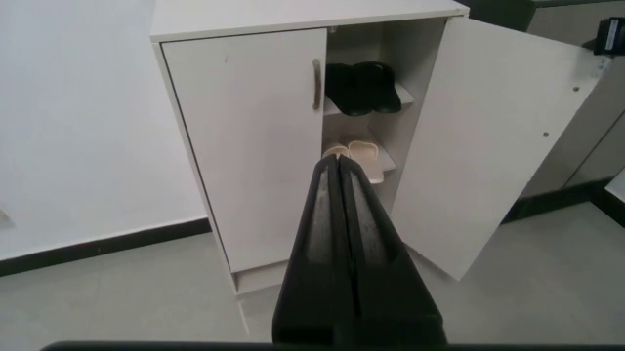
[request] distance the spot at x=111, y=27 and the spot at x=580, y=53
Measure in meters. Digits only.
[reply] 0.836
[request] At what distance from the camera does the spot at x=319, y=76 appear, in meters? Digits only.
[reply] 0.524
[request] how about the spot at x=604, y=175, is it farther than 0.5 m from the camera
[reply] Yes
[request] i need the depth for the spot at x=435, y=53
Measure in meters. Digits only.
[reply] 0.616
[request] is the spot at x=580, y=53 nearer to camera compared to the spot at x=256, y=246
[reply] Yes
